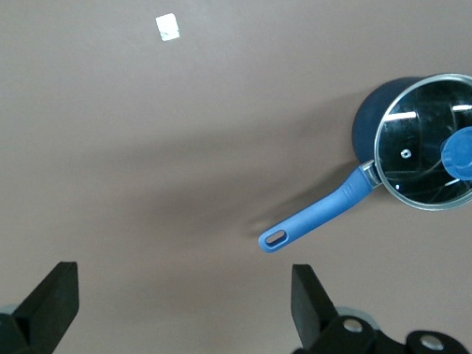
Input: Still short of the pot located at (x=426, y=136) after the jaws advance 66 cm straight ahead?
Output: No
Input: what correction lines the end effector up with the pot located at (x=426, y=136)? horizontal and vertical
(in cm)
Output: 27.8 cm right and 3.4 cm up.
